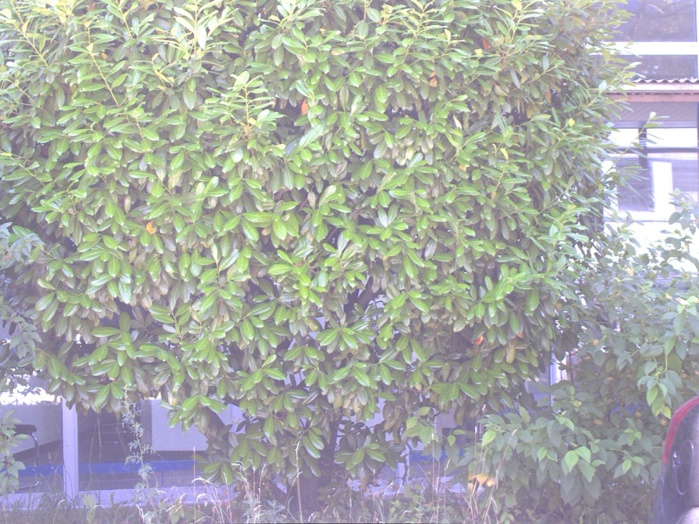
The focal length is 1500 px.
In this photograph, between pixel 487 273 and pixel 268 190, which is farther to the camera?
pixel 487 273

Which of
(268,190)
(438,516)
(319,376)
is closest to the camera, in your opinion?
(268,190)

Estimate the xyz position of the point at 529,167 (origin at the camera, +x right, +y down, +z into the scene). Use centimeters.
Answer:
(86, -45, 715)

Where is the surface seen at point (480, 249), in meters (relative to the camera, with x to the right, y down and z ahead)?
(0.61, -0.05, 6.92)

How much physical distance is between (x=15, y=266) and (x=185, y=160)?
0.86m

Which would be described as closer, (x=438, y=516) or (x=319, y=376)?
(x=319, y=376)

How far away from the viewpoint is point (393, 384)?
274 inches

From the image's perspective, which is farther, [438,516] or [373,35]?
[438,516]

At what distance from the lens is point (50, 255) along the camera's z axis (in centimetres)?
631

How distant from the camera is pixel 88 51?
255 inches

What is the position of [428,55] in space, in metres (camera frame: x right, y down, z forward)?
(0.35, -0.90, 6.55)

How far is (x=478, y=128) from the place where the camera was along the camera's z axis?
6.96 meters

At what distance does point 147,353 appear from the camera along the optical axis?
6.92 meters

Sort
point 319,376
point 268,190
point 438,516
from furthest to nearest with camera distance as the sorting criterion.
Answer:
point 438,516 → point 319,376 → point 268,190

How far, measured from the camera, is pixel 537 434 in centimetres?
739

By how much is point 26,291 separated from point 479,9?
2.53m

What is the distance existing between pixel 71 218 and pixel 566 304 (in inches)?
90.2

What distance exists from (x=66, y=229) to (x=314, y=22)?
4.68ft

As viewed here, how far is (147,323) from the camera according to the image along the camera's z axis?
755 cm

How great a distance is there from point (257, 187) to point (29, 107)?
117 centimetres

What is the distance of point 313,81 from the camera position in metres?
6.66

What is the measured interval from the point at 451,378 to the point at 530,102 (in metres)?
1.37

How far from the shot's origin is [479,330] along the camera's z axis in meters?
6.96
